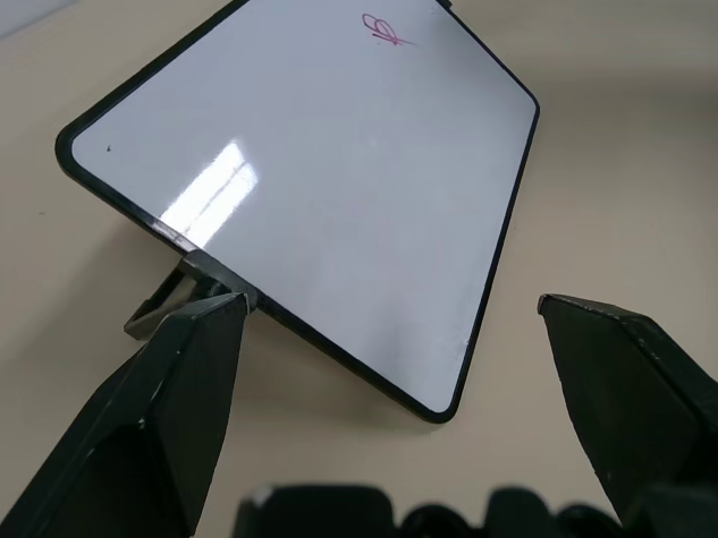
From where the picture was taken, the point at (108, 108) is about 17.5 centimeters away.
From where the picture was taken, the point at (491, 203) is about 28.6 centimeters away.
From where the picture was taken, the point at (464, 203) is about 27.2 centimeters away.
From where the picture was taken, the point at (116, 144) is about 17.3 centimeters away.
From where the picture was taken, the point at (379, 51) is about 28.0 centimeters away.
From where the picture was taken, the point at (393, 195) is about 24.3 centimeters away.
